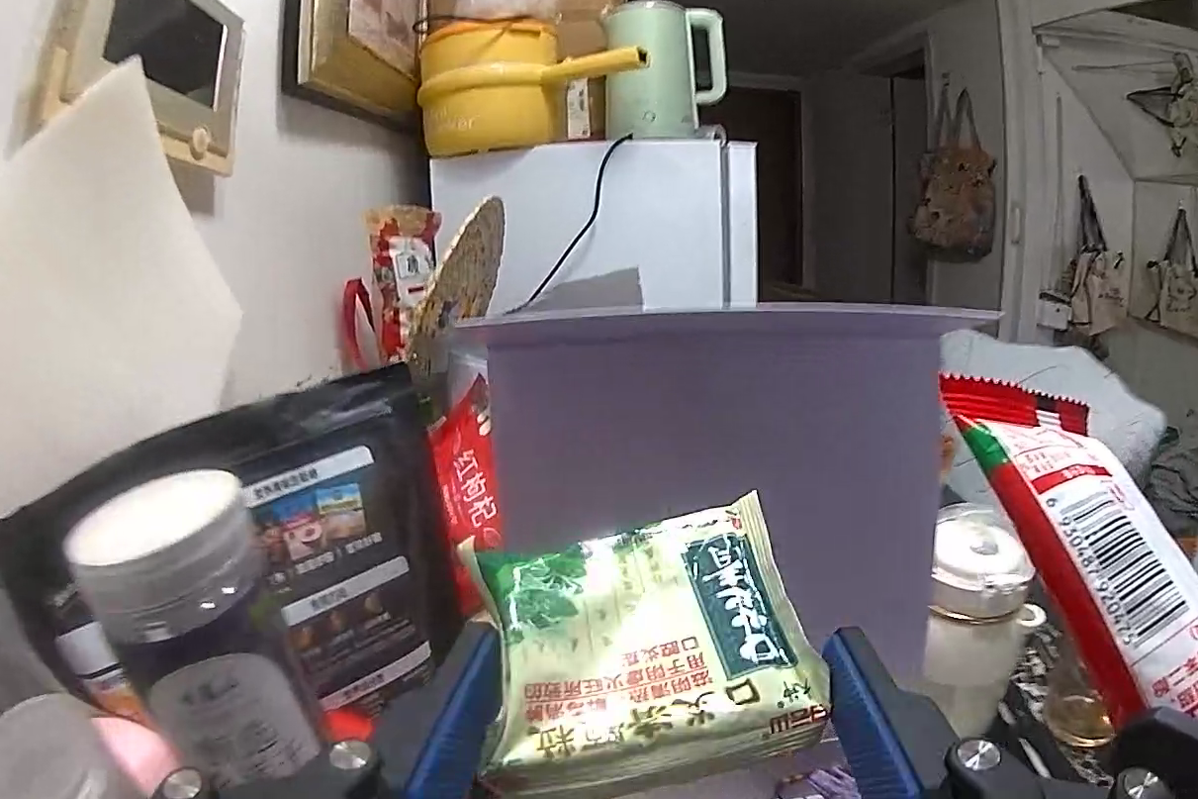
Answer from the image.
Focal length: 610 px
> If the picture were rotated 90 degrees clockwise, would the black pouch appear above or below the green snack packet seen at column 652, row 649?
above
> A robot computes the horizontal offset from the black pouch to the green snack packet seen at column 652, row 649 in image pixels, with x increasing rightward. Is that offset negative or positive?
positive
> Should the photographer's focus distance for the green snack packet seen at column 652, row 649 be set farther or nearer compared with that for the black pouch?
nearer
